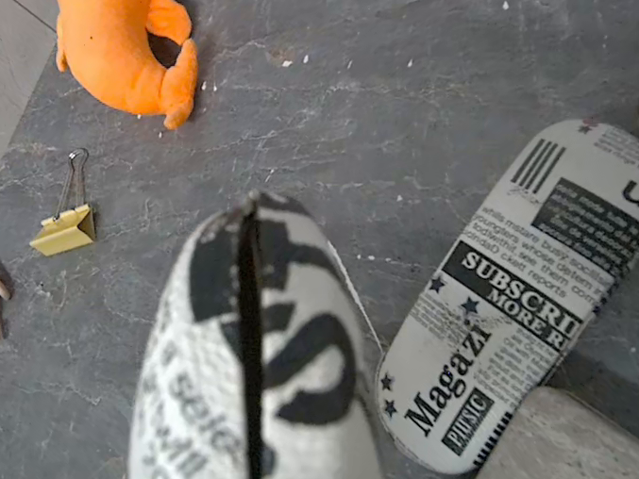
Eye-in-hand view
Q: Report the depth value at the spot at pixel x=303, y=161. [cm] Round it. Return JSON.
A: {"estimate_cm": 39}
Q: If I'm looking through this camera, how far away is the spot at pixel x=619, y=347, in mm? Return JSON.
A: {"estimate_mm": 296}
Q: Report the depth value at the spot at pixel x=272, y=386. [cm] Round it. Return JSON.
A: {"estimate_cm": 7}
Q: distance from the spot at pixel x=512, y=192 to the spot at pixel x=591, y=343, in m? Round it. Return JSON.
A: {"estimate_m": 0.07}
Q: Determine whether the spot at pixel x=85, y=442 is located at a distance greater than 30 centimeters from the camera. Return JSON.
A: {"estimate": true}
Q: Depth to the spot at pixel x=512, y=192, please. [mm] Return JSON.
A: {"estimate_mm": 297}
